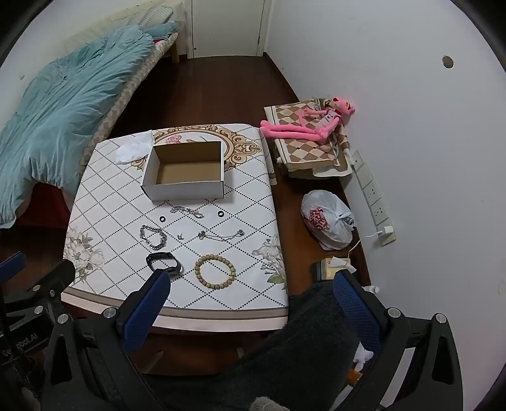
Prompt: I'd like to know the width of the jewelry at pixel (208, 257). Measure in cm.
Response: Close to 8.0cm.

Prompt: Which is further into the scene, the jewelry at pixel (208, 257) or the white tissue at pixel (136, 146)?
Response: That would be the white tissue.

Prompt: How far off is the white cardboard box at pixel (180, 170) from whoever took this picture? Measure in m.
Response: Around 0.461m.

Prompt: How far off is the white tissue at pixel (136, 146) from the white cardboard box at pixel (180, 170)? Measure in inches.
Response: Around 7.4in.

